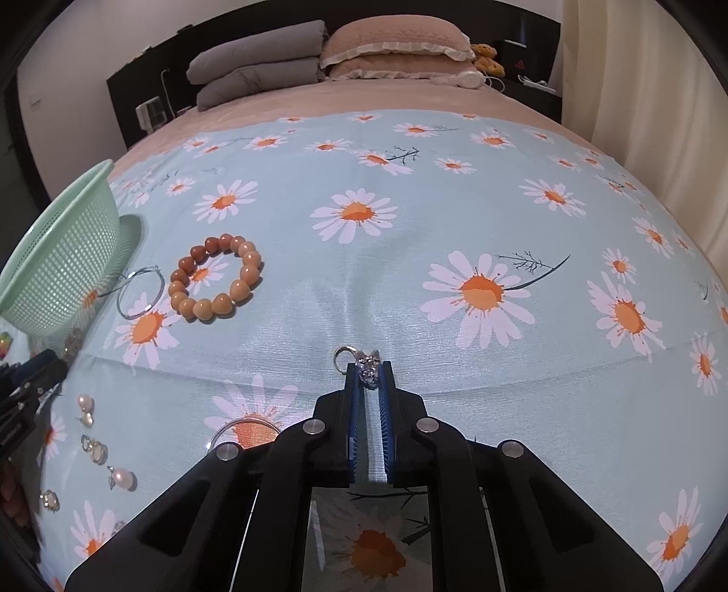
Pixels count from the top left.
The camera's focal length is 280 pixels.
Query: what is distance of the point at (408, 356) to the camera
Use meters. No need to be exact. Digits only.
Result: 0.12
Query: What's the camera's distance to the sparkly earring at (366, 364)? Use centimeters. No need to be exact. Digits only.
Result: 12
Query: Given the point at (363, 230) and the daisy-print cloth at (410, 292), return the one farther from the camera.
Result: point at (363, 230)
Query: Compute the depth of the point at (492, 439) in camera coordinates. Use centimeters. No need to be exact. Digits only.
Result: 9
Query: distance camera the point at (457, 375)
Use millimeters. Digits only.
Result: 113
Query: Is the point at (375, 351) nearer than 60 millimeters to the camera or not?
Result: no
